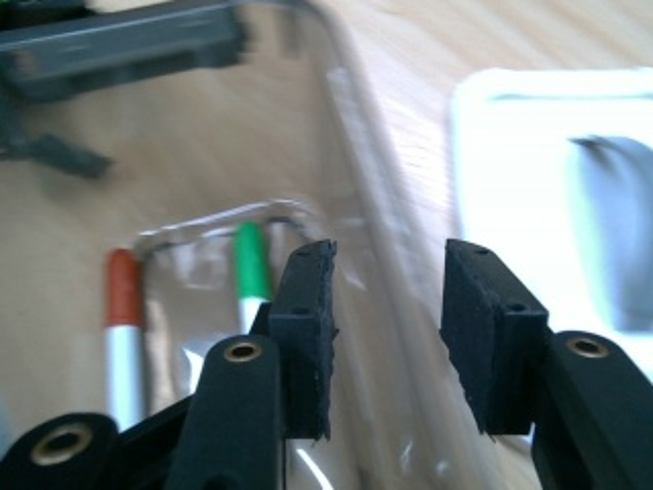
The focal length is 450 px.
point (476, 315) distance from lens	7.9 cm
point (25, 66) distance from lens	17.5 cm
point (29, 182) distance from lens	29.9 cm
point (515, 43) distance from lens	31.6 cm
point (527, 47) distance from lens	31.3 cm
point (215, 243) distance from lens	27.0 cm
